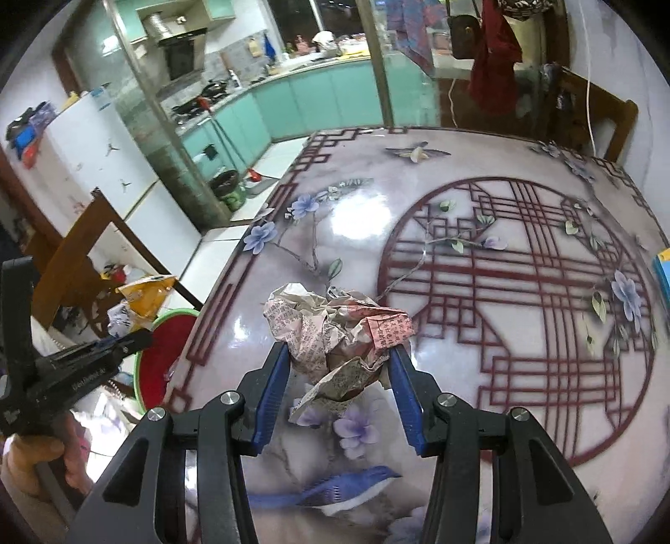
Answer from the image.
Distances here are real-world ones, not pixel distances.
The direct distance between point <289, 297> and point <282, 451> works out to 17.4 centimetres.
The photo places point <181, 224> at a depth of 159.6 centimetres.
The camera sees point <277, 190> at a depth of 46.5 centimetres.
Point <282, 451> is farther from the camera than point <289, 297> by 7.4 centimetres.
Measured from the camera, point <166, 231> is 146.1 centimetres away.
